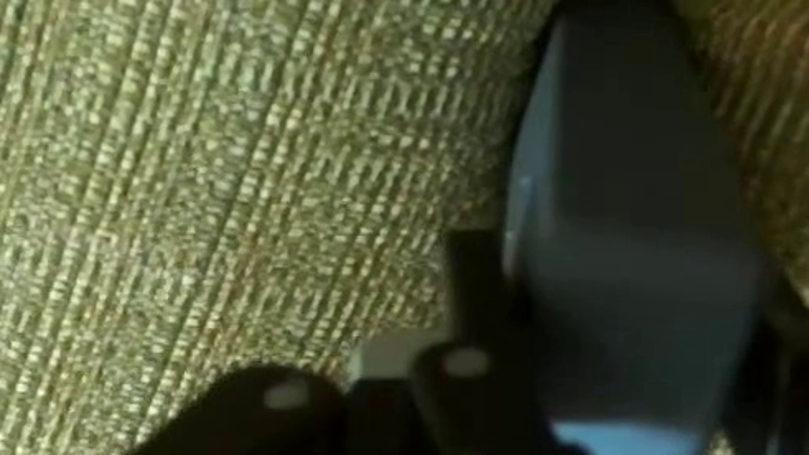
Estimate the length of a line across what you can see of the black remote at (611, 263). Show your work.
Real span ≈ 2.9 cm
Opposite edges: (528, 294), (748, 215)
Apparent span = sqrt((748 - 528)^2 + (294 - 215)^2) = 234 px
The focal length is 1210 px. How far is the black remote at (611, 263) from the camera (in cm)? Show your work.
Depth = focal length * real span / apparent span = 1210 * 2.9 / 234 = 15.0 cm
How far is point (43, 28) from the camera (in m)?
0.20
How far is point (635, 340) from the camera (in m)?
0.14
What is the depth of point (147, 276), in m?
0.21
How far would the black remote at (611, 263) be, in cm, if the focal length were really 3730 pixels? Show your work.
Depth = focal length * real span / apparent span = 3730 * 2.9 / 234 = 46.2 cm
